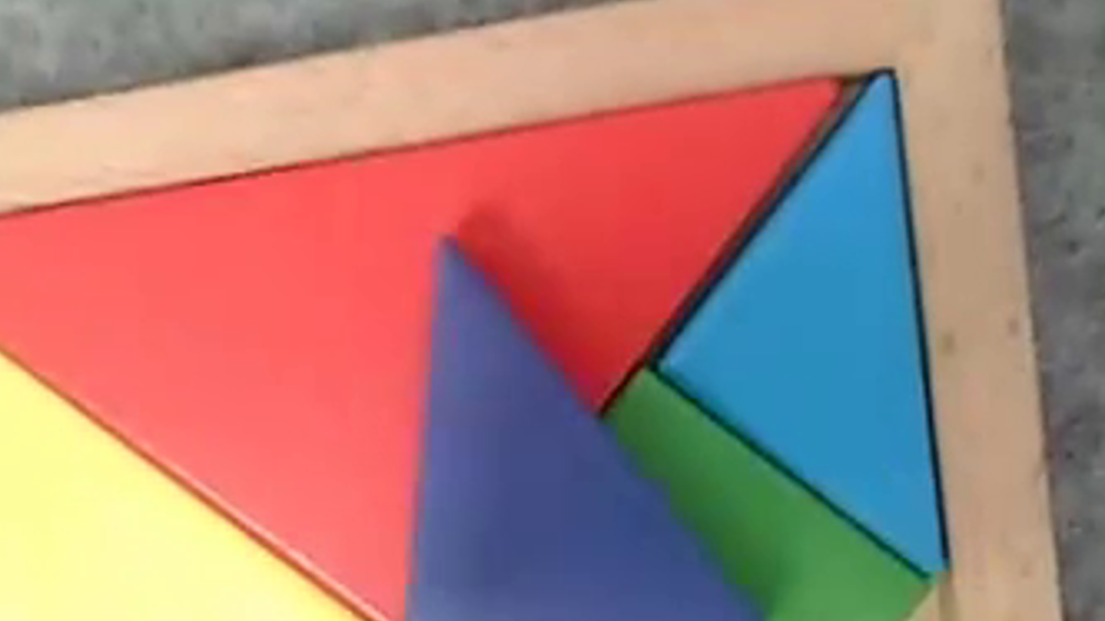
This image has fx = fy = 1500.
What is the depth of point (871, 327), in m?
0.148
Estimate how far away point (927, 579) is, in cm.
15.2
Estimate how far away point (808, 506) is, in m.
0.152
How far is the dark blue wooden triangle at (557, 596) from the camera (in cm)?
15.0
